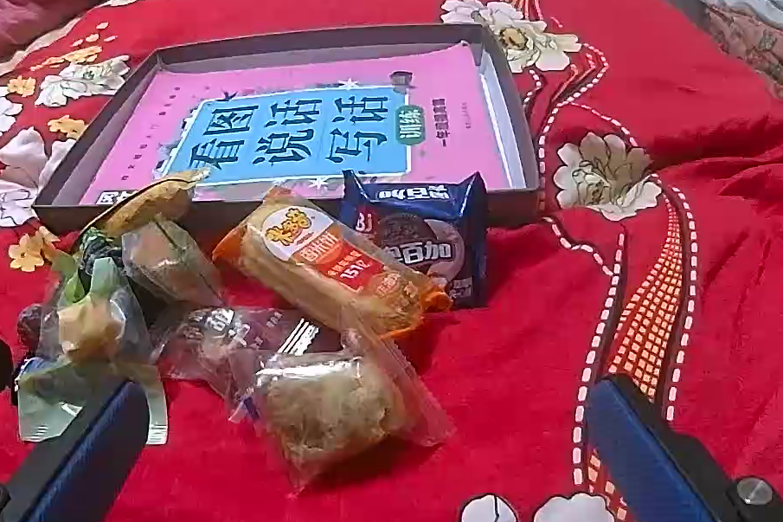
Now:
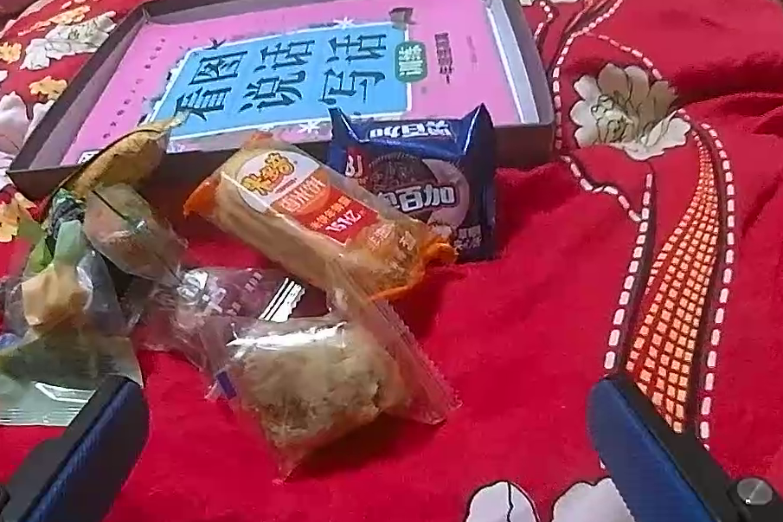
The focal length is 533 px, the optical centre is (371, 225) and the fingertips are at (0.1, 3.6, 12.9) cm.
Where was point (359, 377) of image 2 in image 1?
[369, 405]
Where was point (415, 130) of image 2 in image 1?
[418, 192]
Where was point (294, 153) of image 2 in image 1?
[311, 209]
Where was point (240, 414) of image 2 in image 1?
[262, 435]
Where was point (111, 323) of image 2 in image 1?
[141, 352]
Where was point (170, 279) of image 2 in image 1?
[201, 312]
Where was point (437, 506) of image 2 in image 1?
[434, 517]
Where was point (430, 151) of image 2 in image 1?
[431, 212]
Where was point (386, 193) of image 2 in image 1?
[391, 247]
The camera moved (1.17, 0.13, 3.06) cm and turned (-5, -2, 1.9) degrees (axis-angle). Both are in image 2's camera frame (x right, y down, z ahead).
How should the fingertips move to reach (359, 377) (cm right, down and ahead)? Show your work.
Same point in image 1: (369, 405)
Lens distortion: small
Corrected for the turn = (369, 405) rotated by (5, 2, -1.9) degrees = (393, 354)
Disparity in x = 393 - 359 = 34 px
Pixels from centre = 393 - 371 = 22 px
Depth = (focal length * move right - pixels from centre * move ahead) / disparity = (533 * 1.17 - 22 * 3.06) / 34 = (623.61 - 67.32) / 34 = 556.29 / 34 = 16.4 cm
Right of the camera = (x - centre x) * depth / focal length = (359 - 371) * 16.4 / 533 = -0.4 cm
Down from the camera = (y - centre y) * depth / focal length = (377 - 225) * 16.4 / 533 = 4.7 cm
From the fingertips = (right, down, depth) - fingertips = (-0.4, 4.7, 16.4) - (0.1, 3.6, 12.9) = (-0.5, 1.1, 3.5) cm
Would the fingertips close on that exact spot? no
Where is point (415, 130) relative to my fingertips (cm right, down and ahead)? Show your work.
Same point in image 1: (418, 192)
Lens distortion: small
Corrected for the turn = (418, 192) rotated by (5, 2, -1.9) degrees = (435, 143)
Disparity in x = 435 - 415 = 20 px
Pixels from centre = 435 - 371 = 64 px
Depth = (focal length * move right - pixels from centre * move ahead) / disparity = (533 * 1.17 - 64 * 3.06) / 20 = (623.61 - 195.84) / 20 = 427.77 / 20 = 21.4 cm
Right of the camera = (x - centre x) * depth / focal length = (415 - 371) * 21.4 / 533 = 1.8 cm
Down from the camera = (y - centre y) * depth / focal length = (130 - 225) * 21.4 / 533 = -3.8 cm
From the fingertips = (right, down, depth) - fingertips = (1.8, -3.8, 21.4) - (0.1, 3.6, 12.9) = (1.7, -7.4, 8.5) cm
Would the fingertips close on that exact spot? no
